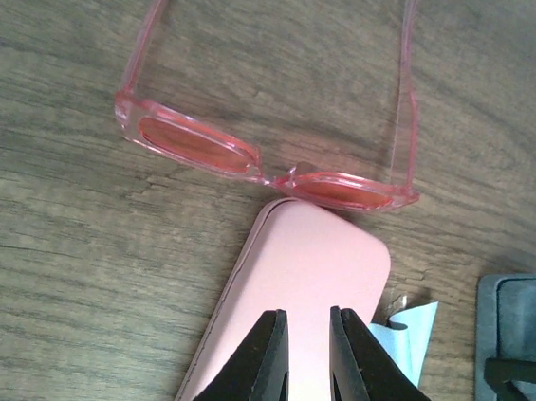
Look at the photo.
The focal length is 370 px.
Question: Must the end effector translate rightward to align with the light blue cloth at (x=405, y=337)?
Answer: yes

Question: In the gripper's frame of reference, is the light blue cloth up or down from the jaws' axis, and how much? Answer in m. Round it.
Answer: It's 0.08 meters down.

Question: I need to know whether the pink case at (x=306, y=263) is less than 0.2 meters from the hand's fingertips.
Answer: yes

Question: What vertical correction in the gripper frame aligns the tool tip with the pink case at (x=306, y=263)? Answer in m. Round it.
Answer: It's 0.03 meters down in the gripper's frame.

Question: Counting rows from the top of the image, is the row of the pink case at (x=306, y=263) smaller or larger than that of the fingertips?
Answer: The row number is smaller for the pink case at (x=306, y=263).

